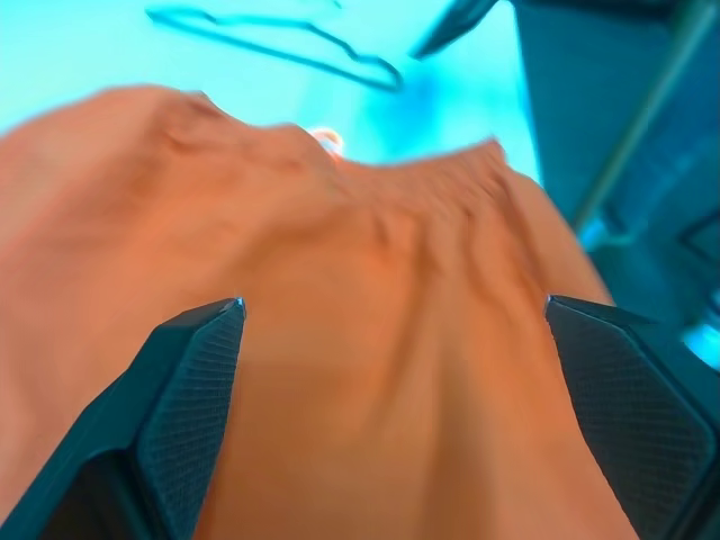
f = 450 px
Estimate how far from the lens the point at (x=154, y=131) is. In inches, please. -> Approximately 9.4 in.
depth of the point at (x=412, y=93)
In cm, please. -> The depth is 38.4 cm.
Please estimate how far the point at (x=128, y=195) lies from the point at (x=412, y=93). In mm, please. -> Straight line: 259 mm.
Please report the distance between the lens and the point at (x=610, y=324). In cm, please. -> Roughly 7.8 cm from the viewpoint.
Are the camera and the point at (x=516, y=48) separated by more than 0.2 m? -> Yes.
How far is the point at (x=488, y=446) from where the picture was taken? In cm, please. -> 15.7 cm or so.
